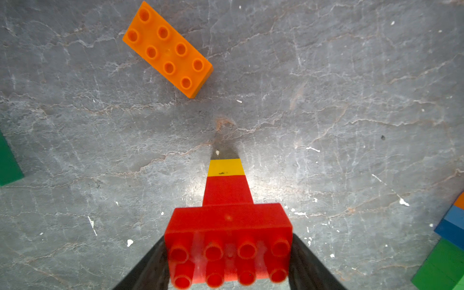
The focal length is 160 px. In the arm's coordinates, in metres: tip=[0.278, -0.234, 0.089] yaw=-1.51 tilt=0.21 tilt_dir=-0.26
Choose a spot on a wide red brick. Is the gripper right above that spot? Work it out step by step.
Wide red brick: pixel (227, 220)
Going straight down, the gripper lands at: (230, 238)
Error right in the image ≈ -0.002 m
Error up in the image ≈ 0.015 m
Image right, in the arm's axes = (cos(yaw), sin(yaw)) = (cos(-1.51), sin(-1.51)) = (0.061, -0.998)
Image up, in the arm's axes = (-sin(yaw), cos(yaw)) = (0.998, 0.061)
Move = error right × image right + error up × image up = -0.002 × (0.061, -0.998) + 0.015 × (0.998, 0.061) = (0.015, 0.003) m
New position = tip + move = (0.278, -0.234) + (0.015, 0.003) = (0.293, -0.231) m
Distance to move = √(0.015² + 0.003²) = 0.015 m
Lined up (within 0.02 m)? 0.015 < 0.02, so yes
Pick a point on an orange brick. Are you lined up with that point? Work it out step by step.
Orange brick: pixel (167, 50)
Going straight down, the gripper lands at: (230, 238)
Error right in the image ≈ -0.044 m
Error up in the image ≈ 0.109 m
Image right, in the arm's axes = (cos(yaw), sin(yaw)) = (cos(-1.51), sin(-1.51)) = (0.061, -0.998)
Image up, in the arm's axes = (-sin(yaw), cos(yaw)) = (0.998, 0.061)
Move = error right × image right + error up × image up = -0.044 × (0.061, -0.998) + 0.109 × (0.998, 0.061) = (0.106, 0.051) m
New position = tip + move = (0.278, -0.234) + (0.106, 0.051) = (0.384, -0.183) m
Distance to move = √(0.106² + 0.051²) = 0.118 m
Lined up (within 0.02 m)? 0.118 ≥ 0.02, so no
